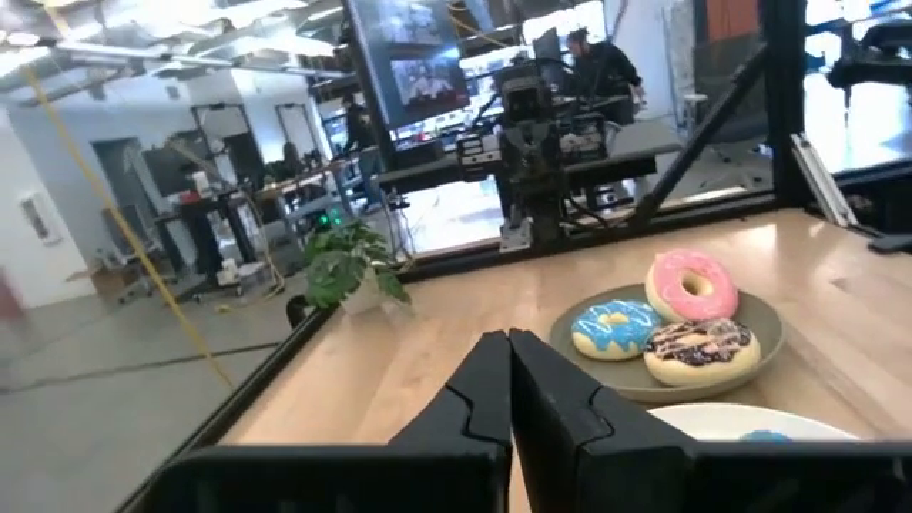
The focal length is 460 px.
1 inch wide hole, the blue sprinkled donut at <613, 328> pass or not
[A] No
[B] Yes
A
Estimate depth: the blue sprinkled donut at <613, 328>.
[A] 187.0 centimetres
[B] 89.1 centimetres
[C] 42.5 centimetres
C
